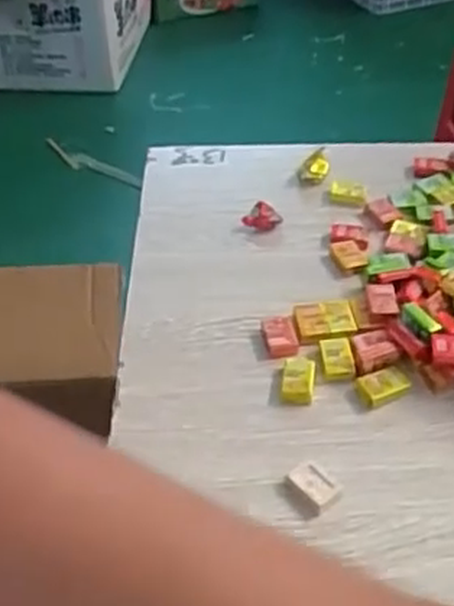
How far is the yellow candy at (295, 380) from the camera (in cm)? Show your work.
Edges: (297, 356), (297, 405)
Real size ≈ 2.8 cm
Apparent size = 405 - 356 = 49 px
Focal length ≈ 820 px
Depth = focal length × real size / apparent size = 820 × 2.8 / 49 = 46.9 cm
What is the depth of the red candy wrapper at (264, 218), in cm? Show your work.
Edges: (272, 205), (249, 229)
Real size ≈ 2.3 cm
Apparent size = √((272 - 249)² + (229 - 205)²) = 33 px
Depth = focal length × real size / apparent size = 820 × 2.3 / 33 = 57.2 cm
